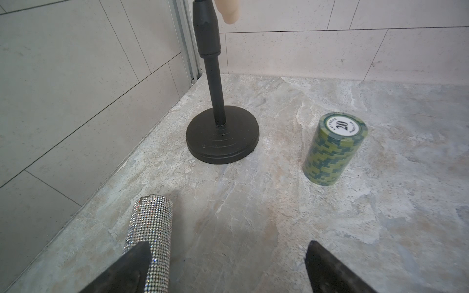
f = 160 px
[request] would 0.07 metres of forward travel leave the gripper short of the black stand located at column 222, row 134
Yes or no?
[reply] yes
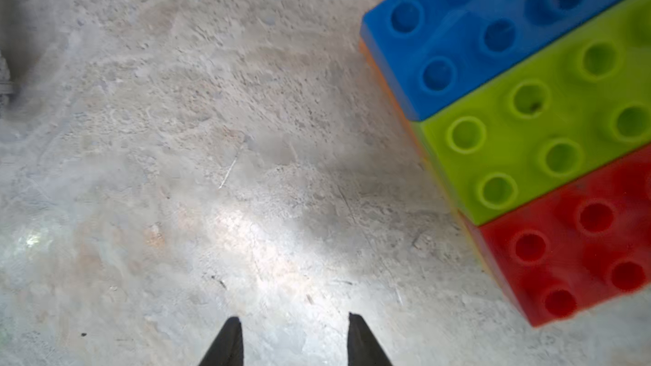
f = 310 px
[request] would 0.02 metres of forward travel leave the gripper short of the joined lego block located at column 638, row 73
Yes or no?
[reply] no
